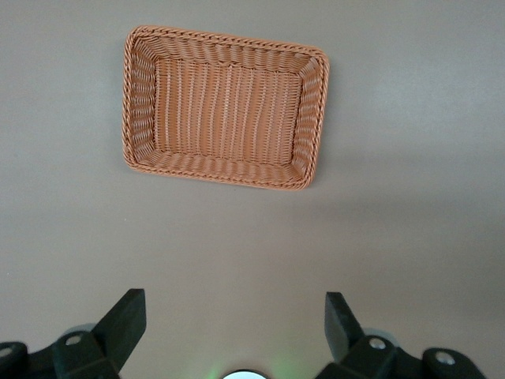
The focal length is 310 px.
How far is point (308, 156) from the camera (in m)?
0.55
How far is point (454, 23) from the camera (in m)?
0.55
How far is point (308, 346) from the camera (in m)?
0.69
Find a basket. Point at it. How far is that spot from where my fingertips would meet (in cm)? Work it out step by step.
Where the fingertips would meet: at (235, 308), depth ≈ 16.4 cm
Basket: at (223, 108), depth ≈ 58.4 cm
Forward = object depth − fingertip depth = 58.4 − 16.4 = 42.0 cm
Right of the fingertips ≈ -4.9 cm
Down from the fingertips ≈ -22.3 cm
Straight-line distance = √(forward² + right² + down²) = √(42.0² + (-4.9)² + (-22.3)²) = 47.8 cm
